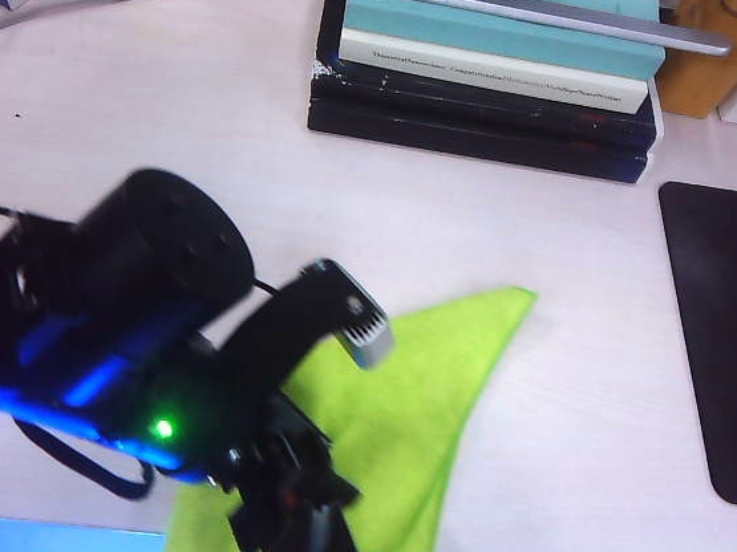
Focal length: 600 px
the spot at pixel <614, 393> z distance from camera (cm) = 43.8
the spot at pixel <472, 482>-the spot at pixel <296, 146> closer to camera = spot at pixel <472, 482>
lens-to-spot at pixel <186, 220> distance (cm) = 23.1
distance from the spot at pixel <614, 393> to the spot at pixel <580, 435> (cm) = 4.4
